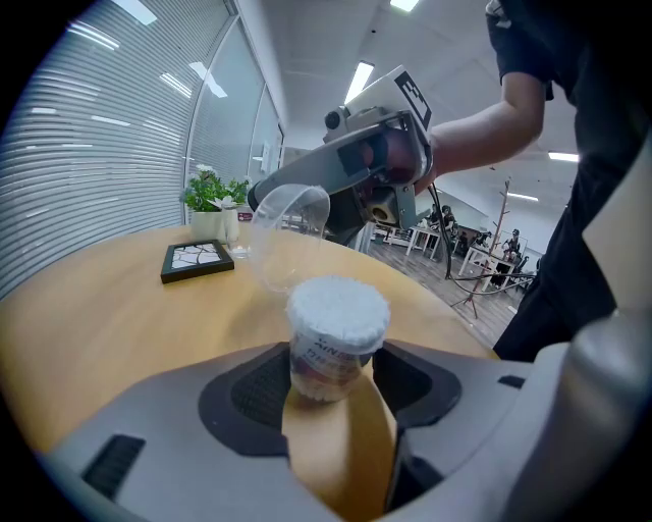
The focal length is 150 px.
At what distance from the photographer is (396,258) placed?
3.170m

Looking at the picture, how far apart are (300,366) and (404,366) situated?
6.2 centimetres

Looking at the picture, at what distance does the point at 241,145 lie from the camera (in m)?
1.337

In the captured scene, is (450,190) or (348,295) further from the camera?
(450,190)

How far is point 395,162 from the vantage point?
0.112 m

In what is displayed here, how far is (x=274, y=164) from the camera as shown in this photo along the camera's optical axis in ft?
9.233

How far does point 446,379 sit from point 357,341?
47mm

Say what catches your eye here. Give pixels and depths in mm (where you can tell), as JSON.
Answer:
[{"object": "clear plastic lid", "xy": [288, 232]}, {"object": "cotton swab container", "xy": [336, 330], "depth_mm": 66}]

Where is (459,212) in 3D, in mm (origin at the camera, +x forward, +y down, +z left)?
(4034, -1674, -4365)

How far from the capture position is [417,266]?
2.883 meters

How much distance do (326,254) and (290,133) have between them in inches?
158.45

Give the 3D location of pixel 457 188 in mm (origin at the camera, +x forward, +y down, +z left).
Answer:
(3647, -2332, -4028)

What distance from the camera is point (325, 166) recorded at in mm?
85

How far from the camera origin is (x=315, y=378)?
80 mm

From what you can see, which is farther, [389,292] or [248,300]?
[389,292]

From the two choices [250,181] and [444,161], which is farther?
[250,181]

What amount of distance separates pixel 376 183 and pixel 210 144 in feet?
4.842

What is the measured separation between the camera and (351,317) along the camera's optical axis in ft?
0.241
